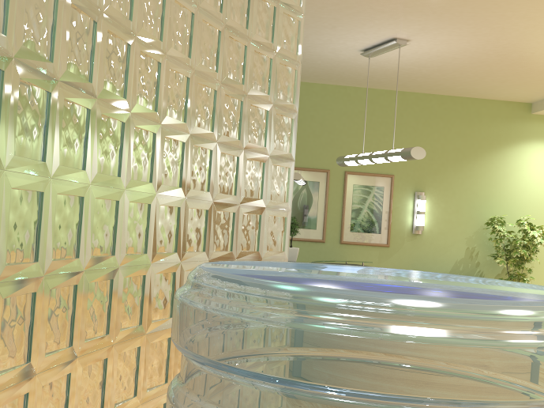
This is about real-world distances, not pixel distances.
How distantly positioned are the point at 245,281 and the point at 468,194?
9904 millimetres

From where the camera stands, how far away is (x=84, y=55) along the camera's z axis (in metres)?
1.54

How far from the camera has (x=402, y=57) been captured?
26.0 ft

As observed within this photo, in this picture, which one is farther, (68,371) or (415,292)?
(68,371)

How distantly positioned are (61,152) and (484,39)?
6.31 meters

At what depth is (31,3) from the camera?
1.29 meters

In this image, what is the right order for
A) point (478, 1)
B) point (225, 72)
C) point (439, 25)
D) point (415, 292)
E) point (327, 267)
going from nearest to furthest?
point (415, 292)
point (327, 267)
point (225, 72)
point (478, 1)
point (439, 25)

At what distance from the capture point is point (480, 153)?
9.96 meters

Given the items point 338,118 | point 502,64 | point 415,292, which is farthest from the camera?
point 338,118

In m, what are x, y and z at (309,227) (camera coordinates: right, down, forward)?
(0.51, 0.32, 9.58)

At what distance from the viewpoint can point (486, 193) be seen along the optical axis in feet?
32.7

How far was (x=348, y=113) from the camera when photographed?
969cm

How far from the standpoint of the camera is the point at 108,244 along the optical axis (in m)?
1.73

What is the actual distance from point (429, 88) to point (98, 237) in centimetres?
844

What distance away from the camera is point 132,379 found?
6.28ft

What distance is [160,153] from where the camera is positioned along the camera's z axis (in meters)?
2.00

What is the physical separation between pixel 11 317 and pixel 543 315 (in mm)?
1109

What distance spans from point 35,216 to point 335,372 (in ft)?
3.64

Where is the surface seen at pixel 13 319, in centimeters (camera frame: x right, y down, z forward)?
(-49, 22, 130)

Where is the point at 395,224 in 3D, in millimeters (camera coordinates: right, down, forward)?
(1701, 279, 9763)

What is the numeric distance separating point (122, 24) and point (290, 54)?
3.87 feet

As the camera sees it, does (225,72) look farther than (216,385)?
Yes

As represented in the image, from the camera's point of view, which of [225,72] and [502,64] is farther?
[502,64]
